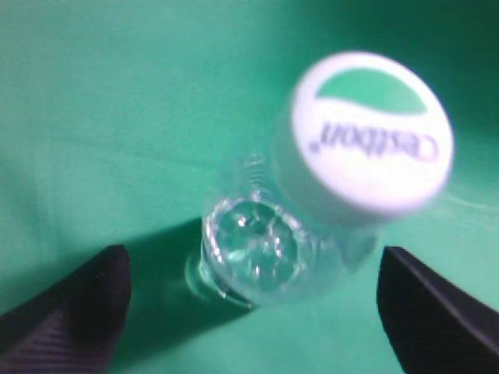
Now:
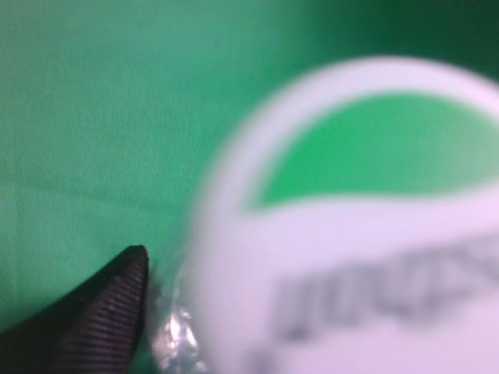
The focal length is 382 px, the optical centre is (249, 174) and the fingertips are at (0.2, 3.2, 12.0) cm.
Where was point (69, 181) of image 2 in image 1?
[92, 136]
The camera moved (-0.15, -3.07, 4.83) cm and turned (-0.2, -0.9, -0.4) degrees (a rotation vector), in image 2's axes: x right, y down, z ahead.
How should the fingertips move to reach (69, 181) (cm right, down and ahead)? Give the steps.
In image 1: (92, 136)
Lens distortion: small
Without the rotation = (92, 136) rotated by (0.2, 0.9, 0.4) degrees = (99, 134)
Parallax in y = 134 - 181 = -47 px
Pixels from centre = 134 - 174 = -40 px
Depth = (focal length * move down - pixels from centre * move ahead) / parallax = (382 * (-3.07) - (-40) * 4.83) / (-47) = (-1172.74 - (-193.2)) / (-47) = -979.54 / (-47) = 20.8 cm
Right of the camera = (x - centre x) * depth / focal length = (69 - 249) * 20.8 / 382 = -9.8 cm
Down from the camera = (y - centre y) * depth / focal length = (181 - 174) * 20.8 / 382 = 0.4 cm
Offset = (right, down, depth) - fingertips = (-9.8, 0.4, 20.8) - (0.2, 3.2, 12.0) = (-10.0, -2.8, 8.8) cm
Would closing now pinch that exact spot? no
